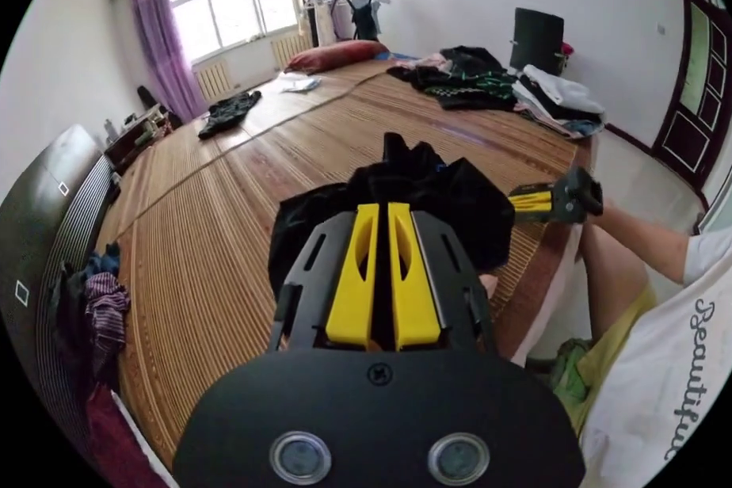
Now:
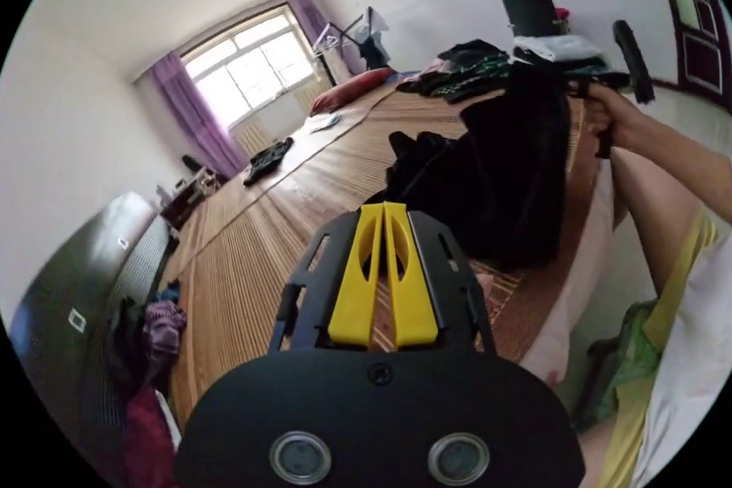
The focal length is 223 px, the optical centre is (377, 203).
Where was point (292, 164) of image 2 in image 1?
[258, 126]
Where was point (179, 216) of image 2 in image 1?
[123, 159]
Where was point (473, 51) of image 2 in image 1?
[476, 58]
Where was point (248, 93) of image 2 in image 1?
[223, 29]
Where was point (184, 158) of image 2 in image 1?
[140, 90]
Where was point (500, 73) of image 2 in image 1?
[500, 93]
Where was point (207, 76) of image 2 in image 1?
[187, 2]
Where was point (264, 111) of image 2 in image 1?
[234, 52]
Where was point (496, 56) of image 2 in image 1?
[500, 74]
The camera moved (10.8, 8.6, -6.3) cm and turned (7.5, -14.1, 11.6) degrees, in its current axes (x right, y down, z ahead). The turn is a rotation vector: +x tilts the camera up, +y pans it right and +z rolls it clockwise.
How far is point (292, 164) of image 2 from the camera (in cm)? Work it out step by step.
Same point in image 1: (258, 126)
Lens distortion: too large to triangulate
Estimated depth: about 138.9 cm
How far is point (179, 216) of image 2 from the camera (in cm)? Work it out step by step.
Same point in image 1: (123, 159)
Lens distortion: too large to triangulate
Estimated depth: about 208.3 cm
